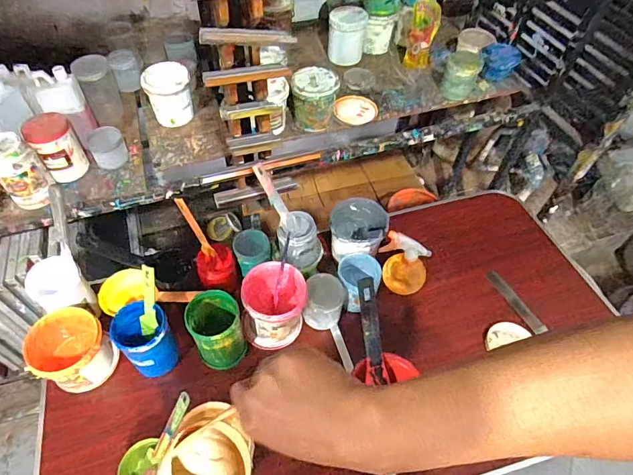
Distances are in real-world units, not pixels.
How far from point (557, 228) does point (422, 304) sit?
4.001ft

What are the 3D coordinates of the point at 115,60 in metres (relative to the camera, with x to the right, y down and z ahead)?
(-0.607, -0.535, 1.180)

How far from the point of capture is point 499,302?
94.7 centimetres

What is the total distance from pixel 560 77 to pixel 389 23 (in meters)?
0.53

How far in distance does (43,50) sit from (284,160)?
0.97 metres

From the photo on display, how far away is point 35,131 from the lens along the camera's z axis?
0.88 meters

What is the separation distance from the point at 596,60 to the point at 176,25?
47.90 inches

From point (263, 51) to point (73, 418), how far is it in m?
1.01

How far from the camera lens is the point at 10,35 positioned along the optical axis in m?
1.20

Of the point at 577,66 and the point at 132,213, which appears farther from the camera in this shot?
the point at 132,213

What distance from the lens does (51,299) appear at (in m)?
0.77

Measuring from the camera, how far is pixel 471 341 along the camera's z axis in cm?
89.7

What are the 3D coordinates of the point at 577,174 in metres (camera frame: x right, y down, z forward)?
(0.712, -0.174, 1.184)

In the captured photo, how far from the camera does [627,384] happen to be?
0.752 feet

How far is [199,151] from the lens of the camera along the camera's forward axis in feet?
3.54

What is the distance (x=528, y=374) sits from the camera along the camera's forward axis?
250mm

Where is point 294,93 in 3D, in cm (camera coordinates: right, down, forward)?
(-5.9, -37.1, 105.0)

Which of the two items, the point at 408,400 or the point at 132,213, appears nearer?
the point at 408,400

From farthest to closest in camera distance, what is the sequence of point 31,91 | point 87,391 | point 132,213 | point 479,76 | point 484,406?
point 132,213 > point 479,76 > point 31,91 > point 87,391 > point 484,406

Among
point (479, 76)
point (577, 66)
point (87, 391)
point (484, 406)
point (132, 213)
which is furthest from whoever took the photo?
point (132, 213)

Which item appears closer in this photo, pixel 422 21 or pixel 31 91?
pixel 31 91

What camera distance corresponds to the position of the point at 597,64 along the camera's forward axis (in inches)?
42.41

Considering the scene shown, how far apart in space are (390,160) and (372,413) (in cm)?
184.1
